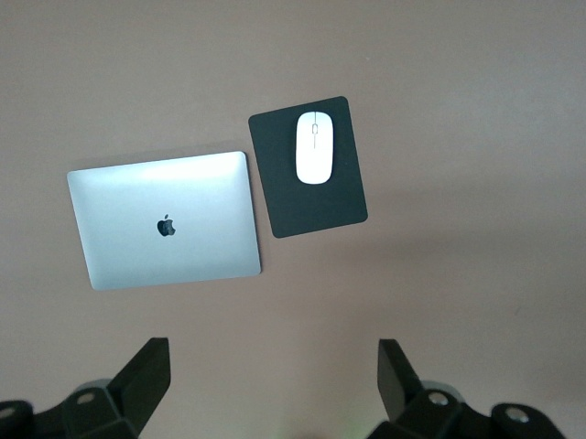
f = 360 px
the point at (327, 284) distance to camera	63 centimetres.
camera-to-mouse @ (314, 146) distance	56 centimetres.
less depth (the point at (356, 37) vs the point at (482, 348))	The point at (356, 37).
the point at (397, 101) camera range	57 centimetres.
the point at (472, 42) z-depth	55 centimetres.
